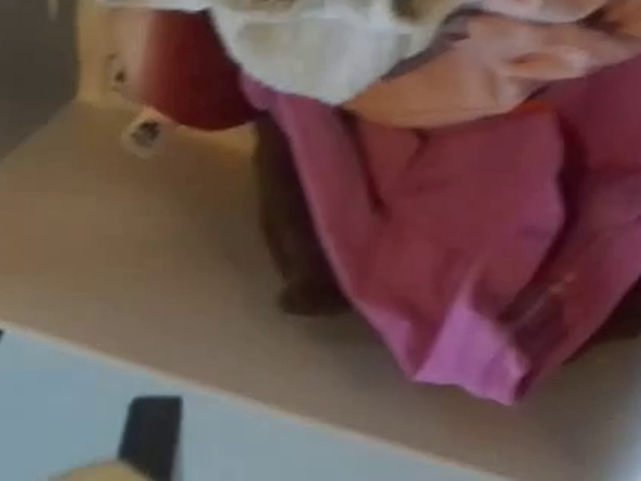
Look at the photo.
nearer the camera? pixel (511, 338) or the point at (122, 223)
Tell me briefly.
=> Pixel (511, 338), I think.
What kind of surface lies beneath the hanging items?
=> A plain beige, shelf-like surface
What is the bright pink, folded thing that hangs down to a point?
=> It is a piece of pink cloth.
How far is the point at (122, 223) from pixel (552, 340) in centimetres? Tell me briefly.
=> Straight line: 21.3 cm.
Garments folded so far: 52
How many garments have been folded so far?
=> So far, 52 garments have been folded.
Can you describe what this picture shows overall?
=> Several pieces of fabric in pink, peach, white and red hang down in a bunch over a pale, light-coloured surface. Something dark brown is partly hidden behind them, and a dark rectangular piece shows near the bottom left against a pale bluish area.
